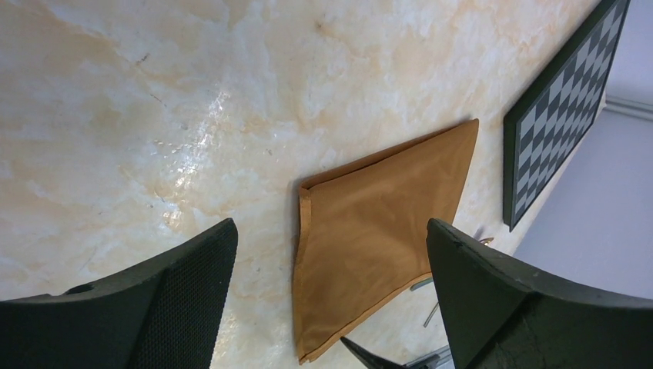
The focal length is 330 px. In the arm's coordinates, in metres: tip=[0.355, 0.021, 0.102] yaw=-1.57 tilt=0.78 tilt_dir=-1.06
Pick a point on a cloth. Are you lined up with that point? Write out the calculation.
Cloth: pixel (370, 203)
Going straight down, the gripper lands at: (240, 162)
Offset right in the image ≈ 0.119 m
Offset up in the image ≈ -0.078 m
Image right, in the arm's axes = (cos(yaw), sin(yaw)) = (cos(-1.57), sin(-1.57)) = (0.001, -1.000)
Image up, in the arm's axes = (-sin(yaw), cos(yaw)) = (1.000, 0.001)
Move = offset right · image right + offset up · image up = 0.119 · (0.001, -1.000) + (-0.078) · (1.000, 0.001) = (-0.078, -0.119) m
Target = tip + move = (0.355, 0.021) + (-0.078, -0.119) = (0.277, -0.098) m
Length of the move = √((-0.078)² + (-0.119)²) = 0.142 m
Lined up (within 0.02 m)? 0.142 ≥ 0.02, so no
